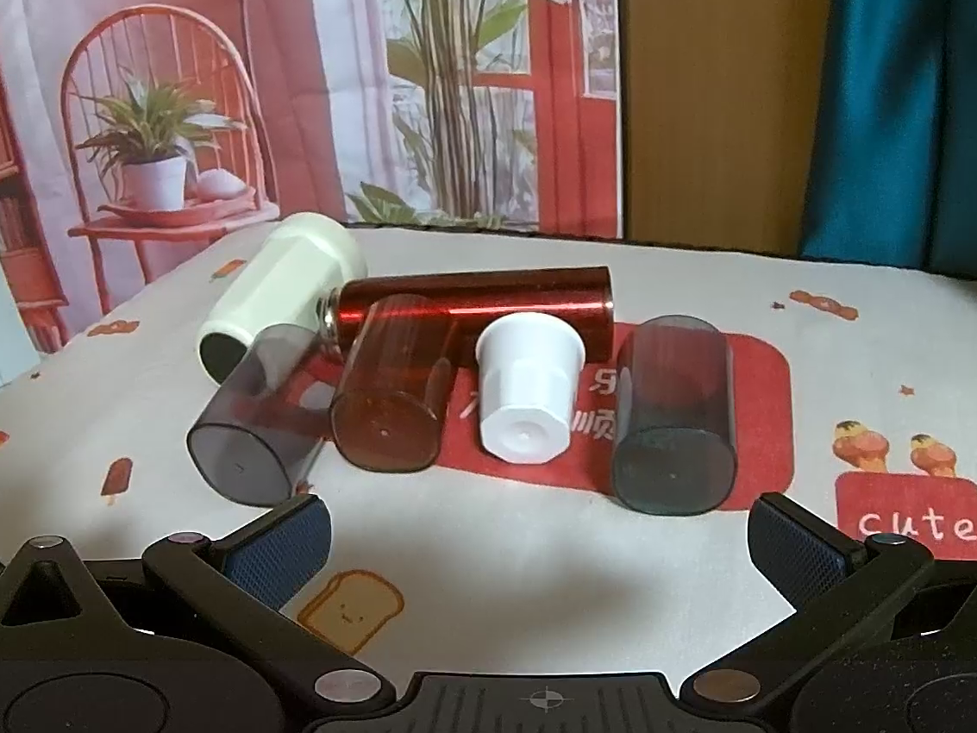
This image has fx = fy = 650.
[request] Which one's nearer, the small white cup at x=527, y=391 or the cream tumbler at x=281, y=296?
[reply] The small white cup is the nearer one.
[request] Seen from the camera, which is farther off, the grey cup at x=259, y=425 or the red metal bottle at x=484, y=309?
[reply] My answer is the red metal bottle.
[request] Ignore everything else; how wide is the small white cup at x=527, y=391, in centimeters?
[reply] I'd say 5.5 centimeters.
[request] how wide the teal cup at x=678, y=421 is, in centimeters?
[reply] I'd estimate 5.7 centimeters.
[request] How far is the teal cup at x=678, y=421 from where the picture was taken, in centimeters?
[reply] 29.0 centimeters or so.
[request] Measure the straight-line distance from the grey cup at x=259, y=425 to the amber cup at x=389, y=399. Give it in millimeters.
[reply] I'd say 70 millimeters.
